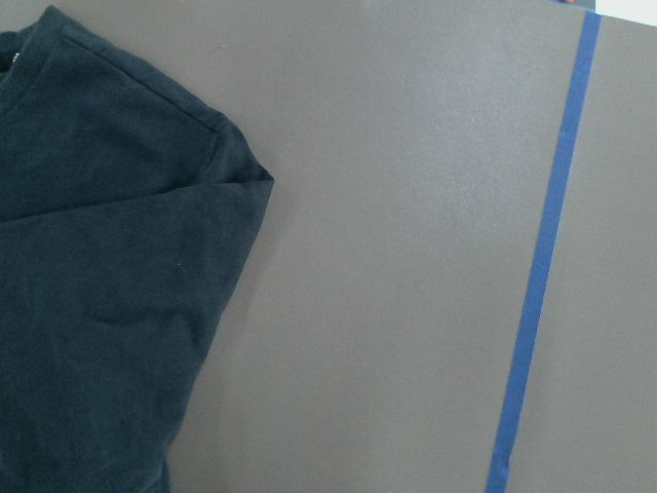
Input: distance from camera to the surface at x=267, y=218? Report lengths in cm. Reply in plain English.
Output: That's 27.7 centimeters.
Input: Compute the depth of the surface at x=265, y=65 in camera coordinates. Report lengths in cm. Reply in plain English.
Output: 29.3 centimeters from the camera.
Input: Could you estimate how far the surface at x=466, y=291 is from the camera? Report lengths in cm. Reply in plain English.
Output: Somewhere near 26.6 centimeters.
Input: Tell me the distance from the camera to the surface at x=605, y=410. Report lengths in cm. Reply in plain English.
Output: Estimated at 25.3 centimeters.
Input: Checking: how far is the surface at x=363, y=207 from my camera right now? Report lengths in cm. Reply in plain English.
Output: It's roughly 27.6 centimeters from the lens.
